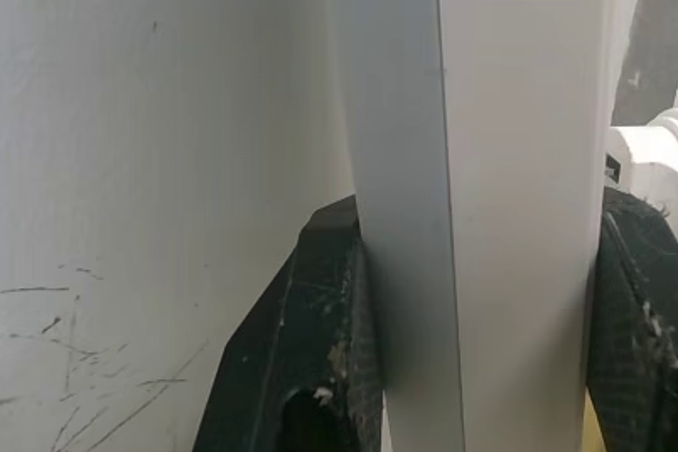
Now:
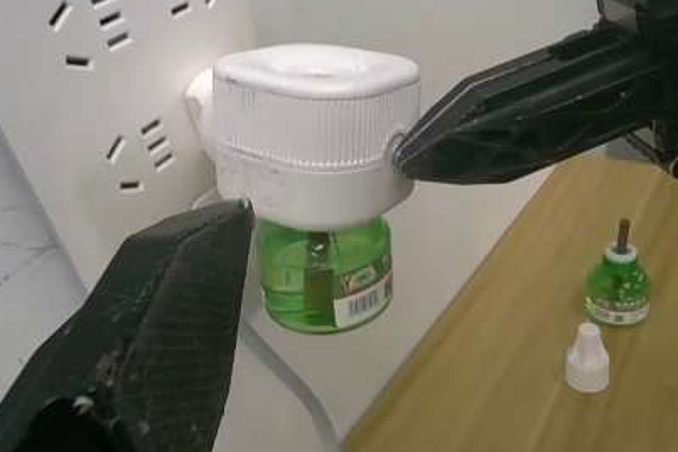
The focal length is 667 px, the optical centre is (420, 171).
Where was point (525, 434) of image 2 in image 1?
out of view
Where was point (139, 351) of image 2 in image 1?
on the gripper
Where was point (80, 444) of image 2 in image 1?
on the gripper
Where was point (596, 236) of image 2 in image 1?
hidden
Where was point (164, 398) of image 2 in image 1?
on the gripper
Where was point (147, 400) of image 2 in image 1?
on the gripper
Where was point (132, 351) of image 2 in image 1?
on the gripper
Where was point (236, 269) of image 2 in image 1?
on the gripper
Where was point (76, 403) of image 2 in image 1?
on the gripper
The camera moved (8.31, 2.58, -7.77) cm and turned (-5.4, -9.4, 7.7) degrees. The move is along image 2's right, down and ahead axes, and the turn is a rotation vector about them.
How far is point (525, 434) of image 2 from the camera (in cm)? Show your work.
Match in image 1: out of view, so can't triangulate
Depth by eye: about 37.9 cm
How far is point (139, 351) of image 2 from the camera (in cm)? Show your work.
Match in image 1: it moves with the camera, so can't triangulate
Depth by eye: about 6.6 cm
